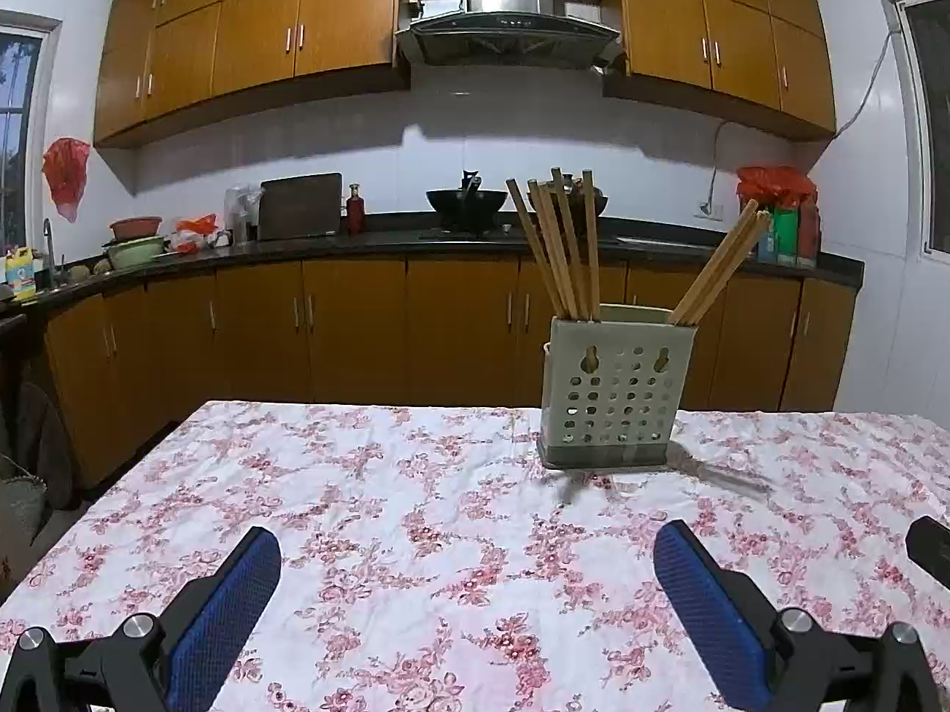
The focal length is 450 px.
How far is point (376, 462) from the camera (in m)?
0.423
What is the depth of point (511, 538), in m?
0.331
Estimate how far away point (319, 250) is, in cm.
147.9
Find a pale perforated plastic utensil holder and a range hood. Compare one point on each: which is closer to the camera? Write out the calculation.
Pale perforated plastic utensil holder: pixel (608, 416), depth ~ 40.5 cm
Range hood: pixel (511, 25), depth ~ 124.6 cm
Comparison: 40.5 < 124.6
Answer: pale perforated plastic utensil holder
